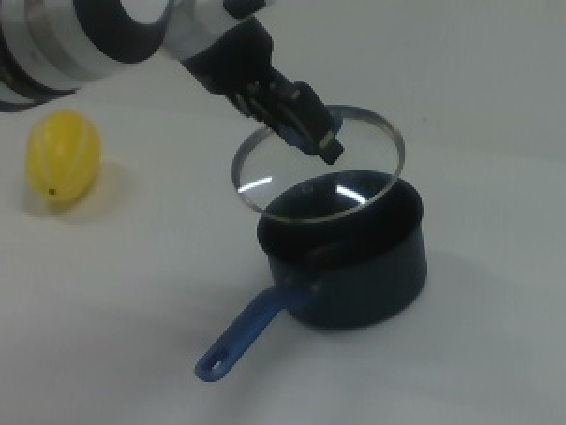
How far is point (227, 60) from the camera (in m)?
0.956
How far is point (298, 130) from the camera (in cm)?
101.6
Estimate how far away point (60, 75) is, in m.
0.843
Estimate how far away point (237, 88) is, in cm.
97.5
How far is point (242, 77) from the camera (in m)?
0.970
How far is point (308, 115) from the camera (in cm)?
98.4
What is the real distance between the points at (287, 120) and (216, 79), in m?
0.079
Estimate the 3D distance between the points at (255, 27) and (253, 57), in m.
0.027
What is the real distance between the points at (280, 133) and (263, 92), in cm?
10.4
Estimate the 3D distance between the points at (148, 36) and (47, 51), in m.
0.073
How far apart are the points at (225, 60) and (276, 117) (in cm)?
7.8
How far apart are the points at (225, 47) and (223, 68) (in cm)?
1.9
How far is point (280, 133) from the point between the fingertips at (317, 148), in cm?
3.9
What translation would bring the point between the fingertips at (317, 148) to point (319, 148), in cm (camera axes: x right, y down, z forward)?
0.4, 0.2, -4.2
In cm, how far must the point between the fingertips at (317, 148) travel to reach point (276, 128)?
4.4
